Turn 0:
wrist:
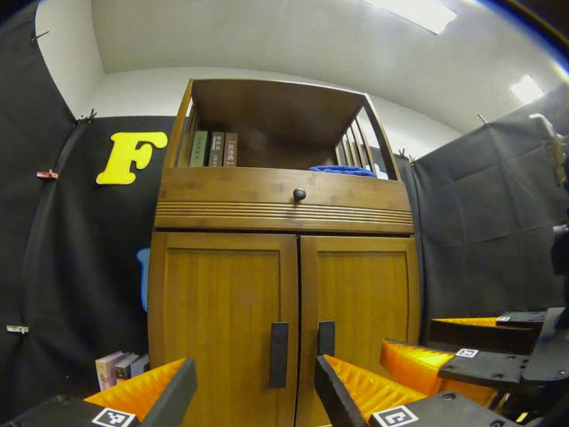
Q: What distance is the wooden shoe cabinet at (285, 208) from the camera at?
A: 49.3 cm
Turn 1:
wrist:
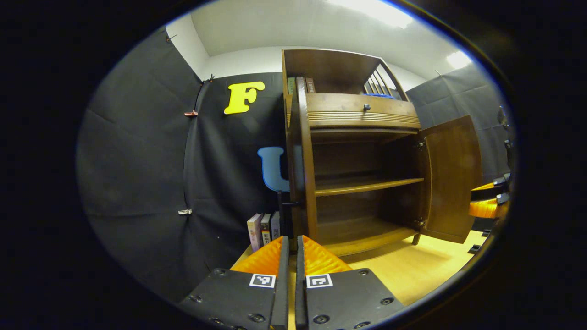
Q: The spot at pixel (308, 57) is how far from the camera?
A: 61.6 cm
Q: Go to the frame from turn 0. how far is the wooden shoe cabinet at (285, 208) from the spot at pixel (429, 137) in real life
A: 246.6 cm
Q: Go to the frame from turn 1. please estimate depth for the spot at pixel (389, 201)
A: 74.1 cm
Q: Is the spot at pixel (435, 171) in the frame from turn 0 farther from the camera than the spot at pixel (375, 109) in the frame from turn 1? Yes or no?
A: yes
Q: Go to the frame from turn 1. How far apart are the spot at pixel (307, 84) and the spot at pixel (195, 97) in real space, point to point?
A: 84.9 cm
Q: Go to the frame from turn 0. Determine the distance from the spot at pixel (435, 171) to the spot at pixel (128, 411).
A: 162.8 cm
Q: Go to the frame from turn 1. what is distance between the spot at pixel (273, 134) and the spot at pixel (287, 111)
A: 45.7 cm
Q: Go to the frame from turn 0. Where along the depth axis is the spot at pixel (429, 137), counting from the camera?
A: 218.7 cm
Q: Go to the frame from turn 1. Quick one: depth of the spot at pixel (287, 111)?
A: 46.7 cm
